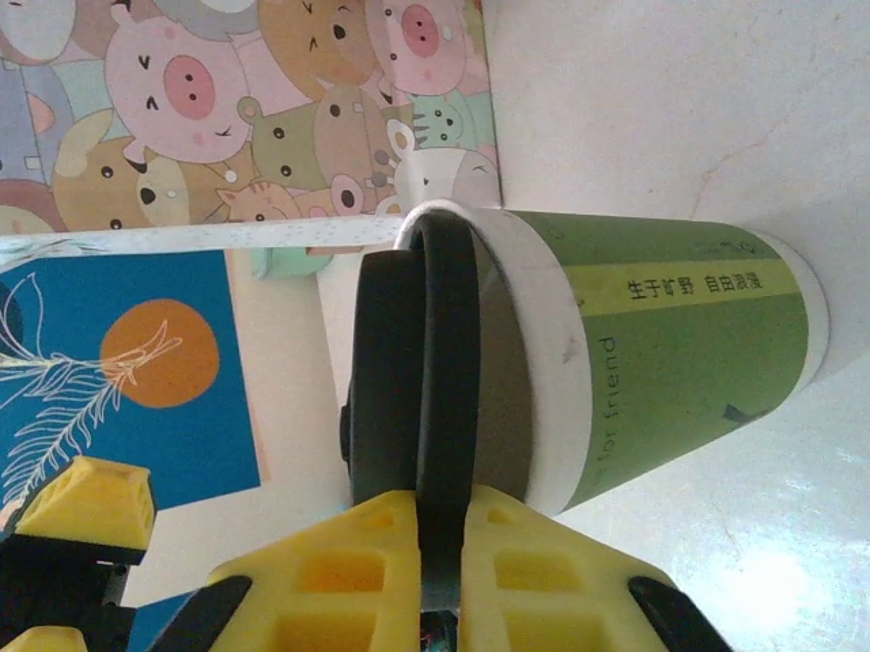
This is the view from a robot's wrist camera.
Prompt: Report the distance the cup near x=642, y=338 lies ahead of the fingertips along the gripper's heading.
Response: 28 mm.

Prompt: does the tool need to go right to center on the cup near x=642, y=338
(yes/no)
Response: Yes.

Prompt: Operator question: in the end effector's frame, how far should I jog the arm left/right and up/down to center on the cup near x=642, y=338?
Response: Right: 41 mm, up: 21 mm.

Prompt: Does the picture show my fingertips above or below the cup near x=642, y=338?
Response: Below.

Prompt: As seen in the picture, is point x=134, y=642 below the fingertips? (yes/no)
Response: Yes.

